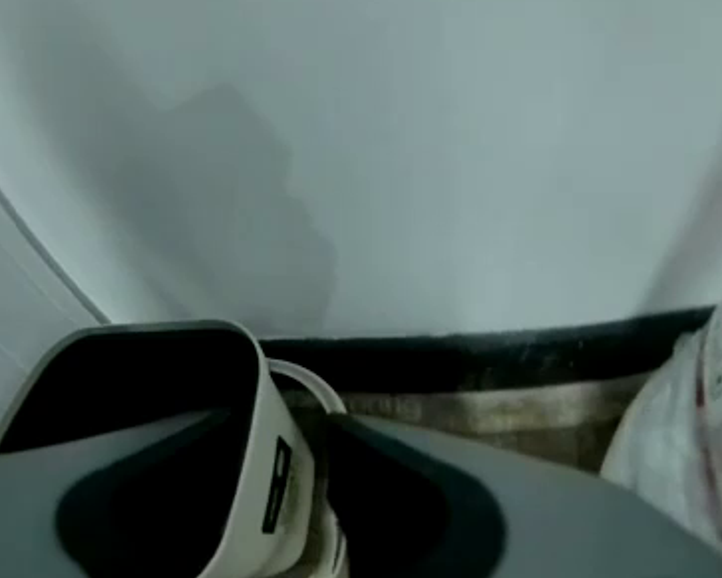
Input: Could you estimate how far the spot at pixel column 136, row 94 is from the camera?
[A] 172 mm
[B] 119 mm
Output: [B] 119 mm
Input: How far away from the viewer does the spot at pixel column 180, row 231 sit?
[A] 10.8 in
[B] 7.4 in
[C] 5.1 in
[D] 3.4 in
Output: [B] 7.4 in
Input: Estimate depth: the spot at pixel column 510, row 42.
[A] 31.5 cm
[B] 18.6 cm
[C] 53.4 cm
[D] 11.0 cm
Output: [D] 11.0 cm
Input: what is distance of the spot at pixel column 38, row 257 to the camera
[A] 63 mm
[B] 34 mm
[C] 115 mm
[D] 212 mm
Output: [D] 212 mm
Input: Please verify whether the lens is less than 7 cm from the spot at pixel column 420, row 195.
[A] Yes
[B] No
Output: [B] No
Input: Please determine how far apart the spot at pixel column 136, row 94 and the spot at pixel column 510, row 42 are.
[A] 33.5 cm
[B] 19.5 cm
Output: [B] 19.5 cm
